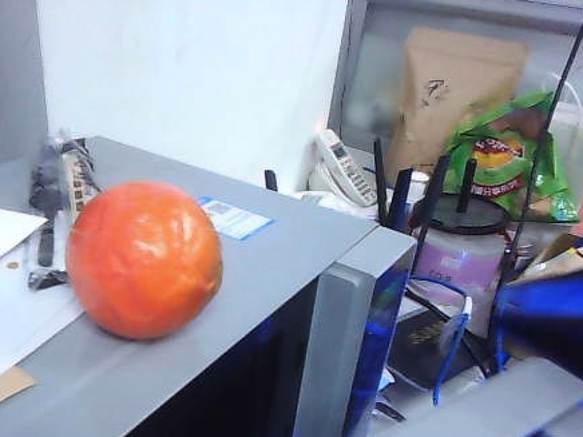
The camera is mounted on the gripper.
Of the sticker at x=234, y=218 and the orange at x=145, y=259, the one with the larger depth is the sticker.
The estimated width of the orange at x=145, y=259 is 0.073 m.
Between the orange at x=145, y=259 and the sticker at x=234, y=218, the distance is 0.182 m.
